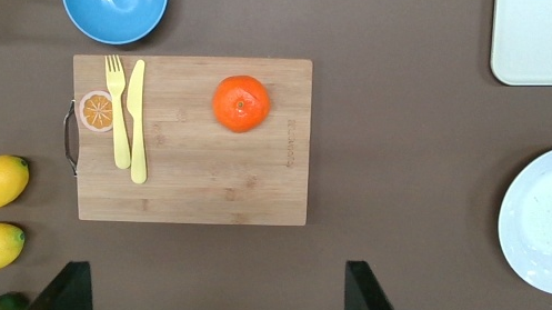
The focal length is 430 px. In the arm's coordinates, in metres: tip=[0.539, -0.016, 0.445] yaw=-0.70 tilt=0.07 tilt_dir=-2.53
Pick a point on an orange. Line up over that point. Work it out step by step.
Orange: pixel (241, 102)
Spot straight below the gripper: (244, 108)
Error right in the picture ≈ -0.004 m
Error up in the picture ≈ 0.007 m
Picture right, in the arm's axes = (cos(yaw), sin(yaw)) = (cos(-0.70), sin(-0.70)) = (0.765, -0.644)
Picture up, in the arm's axes = (-sin(yaw), cos(yaw)) = (0.644, 0.765)
Move = error right · picture right + error up · picture up = -0.004 · (0.765, -0.644) + 0.007 · (0.644, 0.765) = (0.001, 0.008) m
Goal = tip + move = (0.539, -0.016) + (0.001, 0.008) = (0.540, -0.008) m
Length of the move = √(0.001² + 0.008²) = 0.008 m
Lined up already (within 0.02 m)? 0.008 < 0.02, so yes
